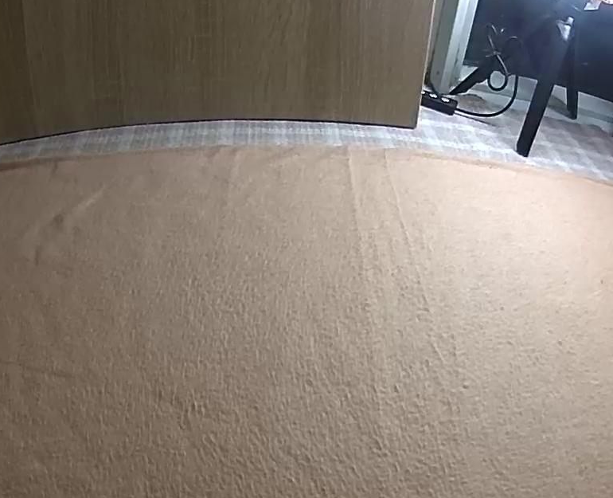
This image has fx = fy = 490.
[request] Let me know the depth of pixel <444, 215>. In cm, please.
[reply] I'd estimate 37.5 cm.
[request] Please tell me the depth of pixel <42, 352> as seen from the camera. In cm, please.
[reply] Somewhere near 26.2 cm.
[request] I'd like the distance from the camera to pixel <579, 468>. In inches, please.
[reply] Approximately 8.8 in.
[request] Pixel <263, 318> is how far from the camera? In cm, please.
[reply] It's roughly 28.8 cm from the lens.
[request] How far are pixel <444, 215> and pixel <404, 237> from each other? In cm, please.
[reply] The distance is about 4.8 cm.
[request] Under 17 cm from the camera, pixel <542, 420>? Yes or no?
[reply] No.
